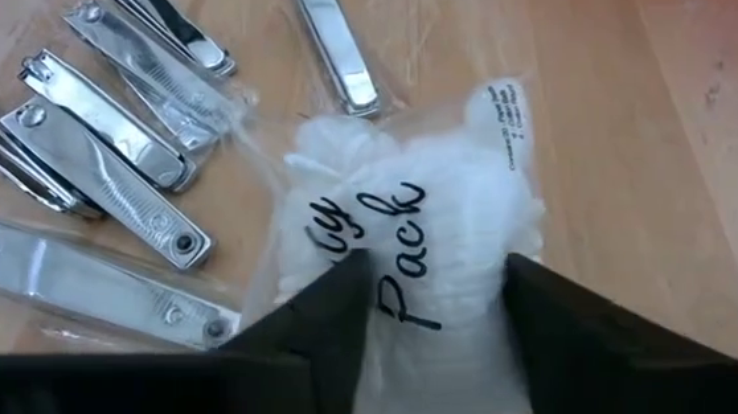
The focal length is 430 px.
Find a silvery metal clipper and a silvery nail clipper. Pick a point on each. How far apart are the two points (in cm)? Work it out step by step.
Silvery metal clipper: pixel (80, 282), depth ≈ 11.3 cm
Silvery nail clipper: pixel (45, 127), depth ≈ 13.6 cm
Offset in the image plane ≈ 5.3 cm
Depth offset = 13.6 - 11.3 = 2.3 cm
Distance = √(offset in the image plane² + depth offset²) = √(5.3² + 2.3²) = 5.8 cm
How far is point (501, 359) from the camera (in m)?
0.094
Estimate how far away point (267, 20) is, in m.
0.171
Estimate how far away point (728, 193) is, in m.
0.134
